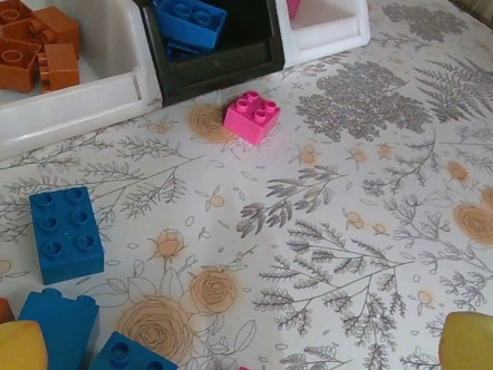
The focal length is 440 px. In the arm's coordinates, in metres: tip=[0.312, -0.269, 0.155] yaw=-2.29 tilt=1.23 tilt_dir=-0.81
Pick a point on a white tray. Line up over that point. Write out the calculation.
White tray: at (51, 118)
Where the gripper would land: below the image
Offset right in the image ≈ -0.091 m
Offset up in the image ≈ 0.165 m
Image right, in the arm's axes = (cos(yaw), sin(yaw)) = (cos(-2.29), sin(-2.29)) = (-0.659, -0.752)
Image up, in the arm's axes = (-sin(yaw), cos(yaw)) = (0.752, -0.659)
Move = offset right * image right + offset up * image up = -0.091 * (-0.659, -0.752) + 0.165 * (0.752, -0.659) = (0.184, -0.040) m
New position = tip + move = (0.312, -0.269) + (0.184, -0.040) = (0.496, -0.309) m
Length of the move = sqrt(0.184^2 + (-0.040)^2) = 0.188 m
Already lined up (within 0.02 m)? 0.188 >= 0.02, so no
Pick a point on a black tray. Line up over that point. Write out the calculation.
Black tray: at (219, 68)
Where the gripper would land: below the image
Offset right in the image ≈ 0.008 m
Offset up in the image ≈ 0.248 m
Image right, in the arm's axes = (cos(yaw), sin(yaw)) = (cos(-2.29), sin(-2.29)) = (-0.659, -0.752)
Image up, in the arm's axes = (-sin(yaw), cos(yaw)) = (0.752, -0.659)
Move = offset right * image right + offset up * image up = 0.008 * (-0.659, -0.752) + 0.248 * (0.752, -0.659) = (0.181, -0.169) m
New position = tip + move = (0.312, -0.269) + (0.181, -0.169) = (0.493, -0.438) m
Length of the move = sqrt(0.181^2 + (-0.169)^2) = 0.248 m
Already lined up (within 0.02 m)? 0.248 >= 0.02, so no
